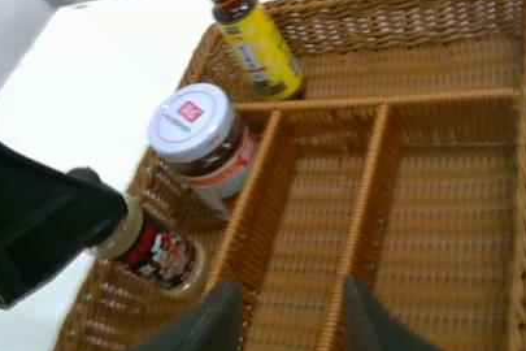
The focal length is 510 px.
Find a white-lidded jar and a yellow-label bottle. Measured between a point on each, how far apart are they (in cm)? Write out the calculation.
White-lidded jar: pixel (199, 134), depth ≈ 33.3 cm
Yellow-label bottle: pixel (255, 38), depth ≈ 38.9 cm
Offset across the image ≈ 8.9 cm
Depth offset = 38.9 - 33.3 = 5.6 cm
Total distance = √(offset across the image² + depth offset²) = √(8.9² + 5.6²) = 10.5 cm
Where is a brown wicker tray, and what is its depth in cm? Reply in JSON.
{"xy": [401, 177], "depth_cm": 37.4}
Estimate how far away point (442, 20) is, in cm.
41.3
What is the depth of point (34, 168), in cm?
22.7
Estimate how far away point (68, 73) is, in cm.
65.0
